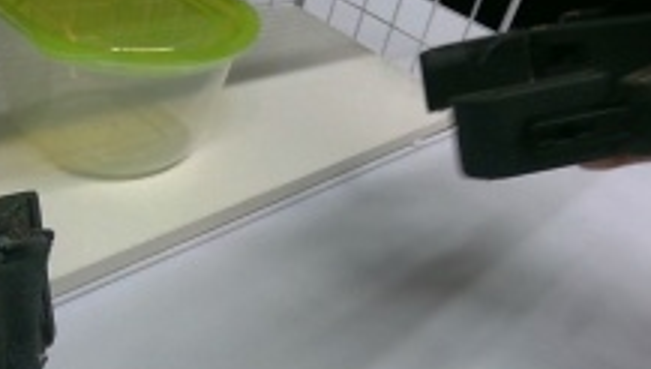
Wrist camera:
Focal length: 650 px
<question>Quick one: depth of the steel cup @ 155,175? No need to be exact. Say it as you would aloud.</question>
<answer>not in view</answer>
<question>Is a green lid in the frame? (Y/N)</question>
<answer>Y</answer>
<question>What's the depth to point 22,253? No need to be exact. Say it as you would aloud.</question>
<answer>eight centimetres</answer>
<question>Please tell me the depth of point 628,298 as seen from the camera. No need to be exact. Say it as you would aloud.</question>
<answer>thirty-two centimetres</answer>
